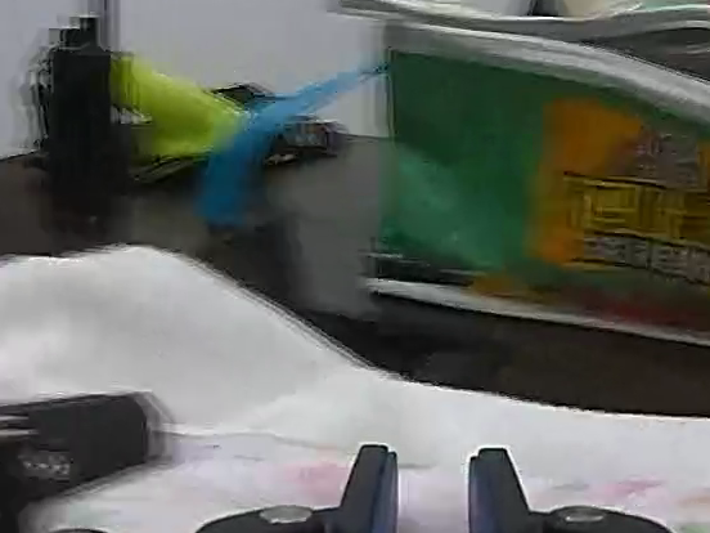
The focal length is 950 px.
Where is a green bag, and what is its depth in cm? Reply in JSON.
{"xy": [672, 170], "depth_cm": 43.3}
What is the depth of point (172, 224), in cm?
58.7
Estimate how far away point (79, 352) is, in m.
0.292
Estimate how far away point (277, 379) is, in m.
0.341
